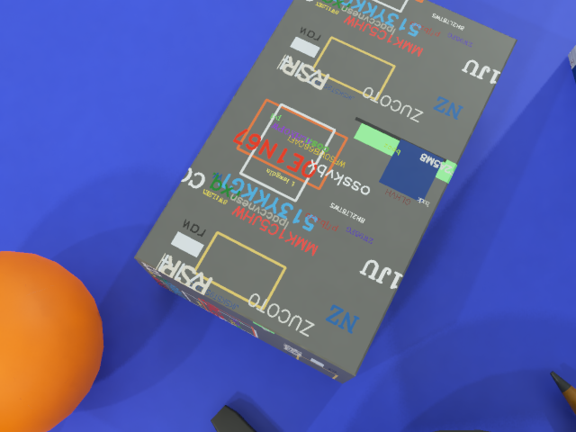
Find out if the box near <327, 174> is farther than 500 millimetres from the camera
Write 1 for yes and 0 for no.
0
The spot at pixel <202, 175> is how far from the camera? A rough figure will do. Answer in a sentence.
From where the picture was taken, the spot at pixel <202, 175> is about 276 millimetres away.
quick q: the spot at pixel <268, 160> under 200 millimetres from the cam? Write 1 for yes and 0 for no.
0
Check: the spot at pixel <437, 238> nearer than 700 millimetres to camera? Write 1 for yes and 0 for no.
1
